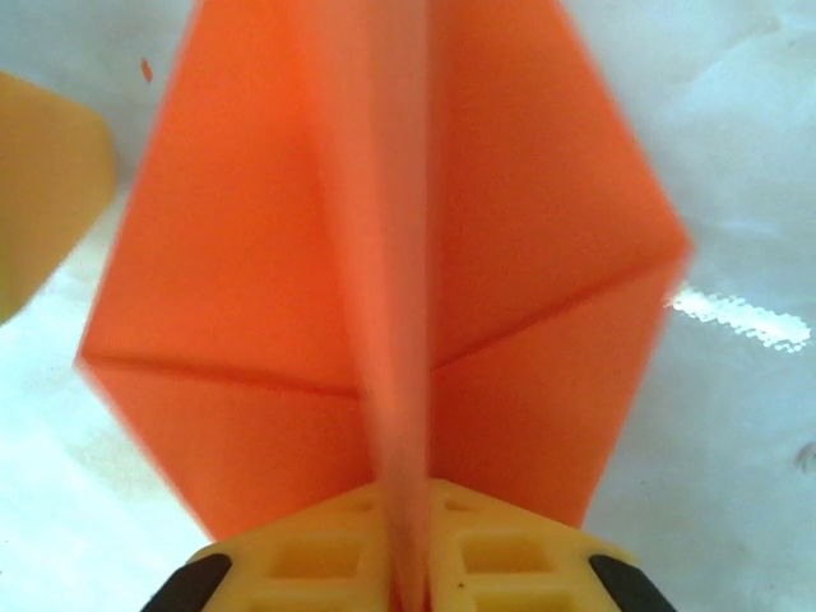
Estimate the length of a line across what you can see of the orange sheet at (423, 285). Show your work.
Real span ≈ 9.5 cm
Edge pixels: (139, 179), (643, 367)
Apparent span = √((643 − 139)² + (367 − 179)²) = 538 px
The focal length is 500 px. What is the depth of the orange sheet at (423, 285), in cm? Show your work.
Distance = focal length × real span / apparent span = 500 × 9.5 / 538 = 8.8 cm
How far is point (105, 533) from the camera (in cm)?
11.3
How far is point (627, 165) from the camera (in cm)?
8.0
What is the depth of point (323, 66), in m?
0.087
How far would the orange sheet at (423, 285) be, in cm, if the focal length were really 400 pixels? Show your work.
Distance = focal length × real span / apparent span = 400 × 9.5 / 538 = 7.1 cm
